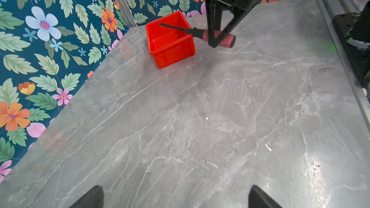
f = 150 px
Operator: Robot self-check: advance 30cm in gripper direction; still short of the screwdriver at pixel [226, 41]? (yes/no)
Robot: no
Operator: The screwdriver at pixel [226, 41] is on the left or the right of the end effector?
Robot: right
